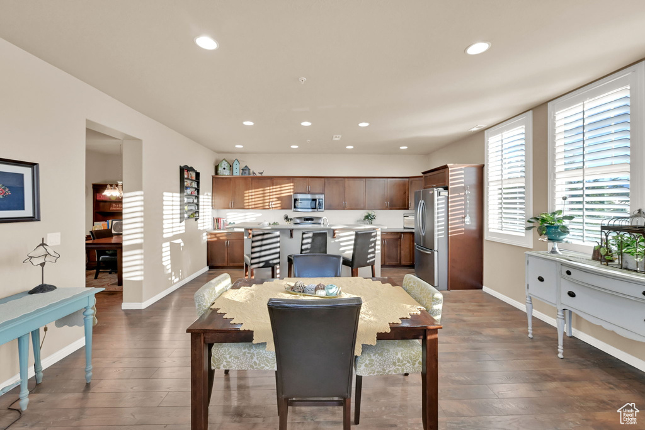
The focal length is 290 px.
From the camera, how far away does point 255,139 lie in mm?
5414

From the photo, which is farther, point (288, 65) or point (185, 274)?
point (185, 274)

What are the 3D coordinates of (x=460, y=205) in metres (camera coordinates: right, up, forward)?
(2.24, 0.15, 4.79)

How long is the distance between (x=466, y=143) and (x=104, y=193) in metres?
7.06

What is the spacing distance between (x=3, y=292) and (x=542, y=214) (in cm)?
488

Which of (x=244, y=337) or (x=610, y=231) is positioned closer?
(x=244, y=337)

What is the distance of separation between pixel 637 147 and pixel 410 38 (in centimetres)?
218

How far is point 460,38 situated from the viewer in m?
2.13

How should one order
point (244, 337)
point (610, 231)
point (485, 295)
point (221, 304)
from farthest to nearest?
point (485, 295) > point (610, 231) > point (221, 304) > point (244, 337)

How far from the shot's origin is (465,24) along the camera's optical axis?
1973 mm

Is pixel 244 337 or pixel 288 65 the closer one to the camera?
pixel 244 337

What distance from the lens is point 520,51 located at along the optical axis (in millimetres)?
2303

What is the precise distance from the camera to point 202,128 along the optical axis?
464cm

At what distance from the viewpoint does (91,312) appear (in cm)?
232

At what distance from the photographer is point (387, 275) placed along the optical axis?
235 inches

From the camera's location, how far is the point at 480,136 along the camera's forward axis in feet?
15.9

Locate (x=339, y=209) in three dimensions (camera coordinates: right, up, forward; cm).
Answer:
(40, 13, 685)

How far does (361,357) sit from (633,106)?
3.10m

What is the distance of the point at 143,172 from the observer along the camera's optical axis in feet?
12.8

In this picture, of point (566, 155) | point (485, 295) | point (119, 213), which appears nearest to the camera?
point (566, 155)

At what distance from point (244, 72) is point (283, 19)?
899mm

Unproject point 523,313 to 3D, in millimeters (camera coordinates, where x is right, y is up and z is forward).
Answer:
(2570, -1267, 3770)

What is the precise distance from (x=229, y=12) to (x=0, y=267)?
8.02ft
